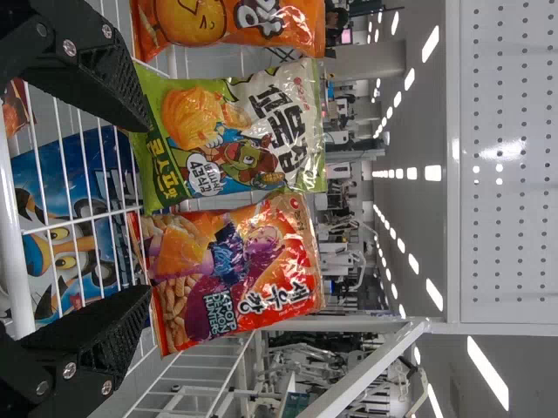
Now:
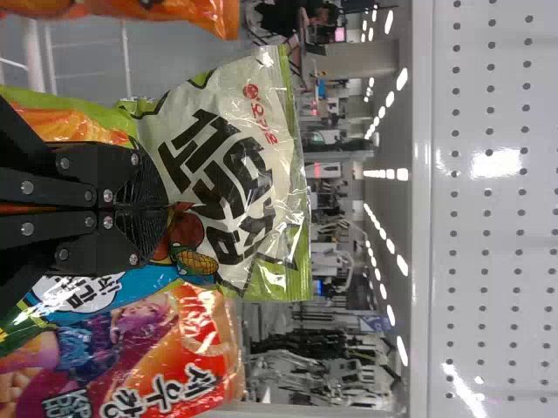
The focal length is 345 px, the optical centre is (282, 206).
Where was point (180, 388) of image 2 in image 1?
[287, 294]
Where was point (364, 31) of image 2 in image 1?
[369, 33]
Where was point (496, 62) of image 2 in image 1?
[503, 65]
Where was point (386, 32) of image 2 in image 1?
[392, 33]
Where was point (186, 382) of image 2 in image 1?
[291, 291]
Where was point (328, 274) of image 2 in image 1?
[339, 274]
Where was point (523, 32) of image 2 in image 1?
[521, 44]
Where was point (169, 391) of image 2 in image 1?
[281, 296]
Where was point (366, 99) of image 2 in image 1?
[373, 100]
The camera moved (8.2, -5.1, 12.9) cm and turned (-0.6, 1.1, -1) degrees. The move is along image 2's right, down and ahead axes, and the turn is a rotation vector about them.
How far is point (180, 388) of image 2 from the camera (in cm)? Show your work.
Same point in image 1: (287, 294)
Lens distortion: small
With the camera's turn undone = (287, 294) rotated by (0.6, -1.1, 1) degrees = (279, 290)
Shift in x = 279 - 180 = 99 px
Pixels from centre = 279 - 282 = -3 px
Depth = (focal length · move right - pixels from centre · move ahead) / shift = (345 · 8.2 - (-3) · 12.9) / 99 = (2829 - (-38.7)) / 99 = 2867.7 / 99 = 29.0 cm
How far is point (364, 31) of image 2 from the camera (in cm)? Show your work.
Same point in image 1: (369, 33)
Lens distortion: small
With the camera's turn undone = (369, 33) rotated by (0.6, -1.1, 1) degrees = (365, 31)
Shift in x = 365 - 364 = 1 px, too small to triangulate
Estimated depth ≈ 590.3 cm
